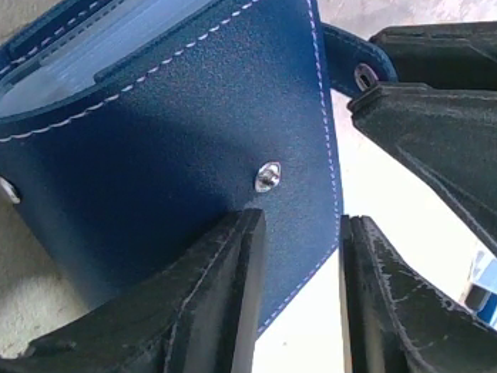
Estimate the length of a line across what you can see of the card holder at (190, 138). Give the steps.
Actual size ≈ 8.4 cm
Edge pixels: (48, 250), (338, 31)
Size in the image = sqrt((338 - 48)^2 + (250 - 31)^2) = 363 px
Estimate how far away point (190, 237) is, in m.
0.136
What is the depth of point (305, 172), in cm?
16.3
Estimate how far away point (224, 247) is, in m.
0.113
